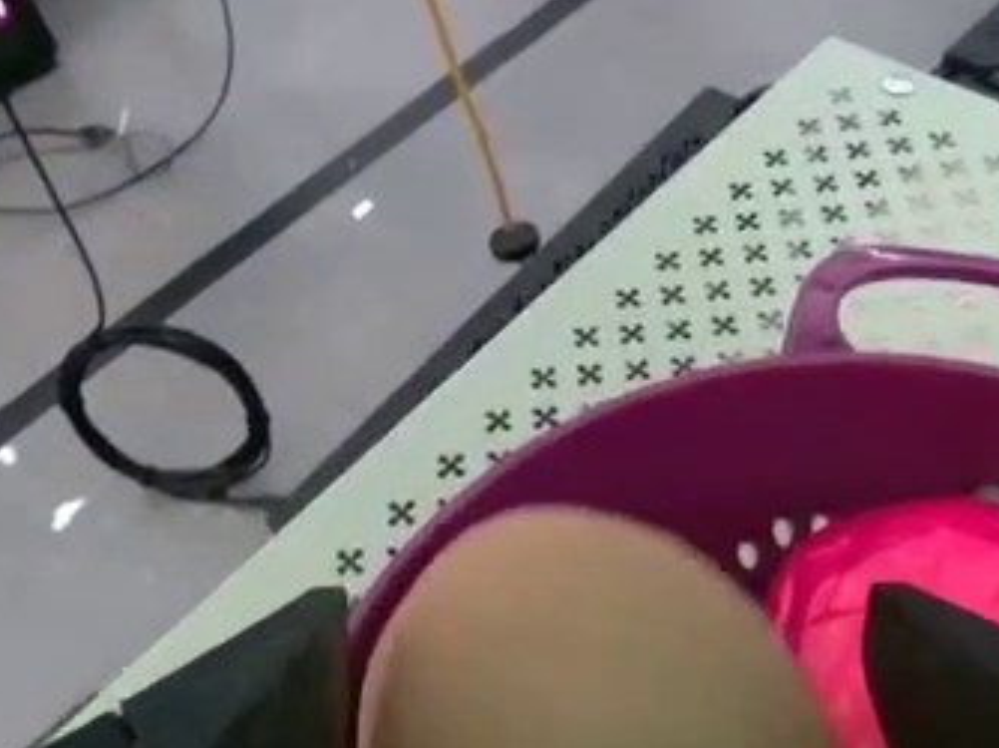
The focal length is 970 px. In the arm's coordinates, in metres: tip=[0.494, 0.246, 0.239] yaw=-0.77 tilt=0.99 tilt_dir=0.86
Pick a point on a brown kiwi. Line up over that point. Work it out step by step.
Brown kiwi: pixel (578, 740)
Going straight down, the gripper lands at: (602, 618)
Offset right in the image ≈ -0.004 m
Offset up in the image ≈ -0.015 m
Image right, in the arm's axes = (cos(yaw), sin(yaw)) = (cos(-0.77), sin(-0.77)) = (0.718, -0.696)
Image up, in the arm's axes = (-sin(yaw), cos(yaw)) = (0.696, 0.718)
Move = offset right × image right + offset up × image up = -0.004 × (0.718, -0.696) + (-0.015) × (0.696, 0.718) = (-0.013, -0.008) m
New position = tip + move = (0.494, 0.246) + (-0.013, -0.008) = (0.481, 0.238) m
Length of the move = √((-0.013)² + (-0.008)²) = 0.015 m
Lined up already (within 0.02 m)? 0.015 < 0.02, so yes
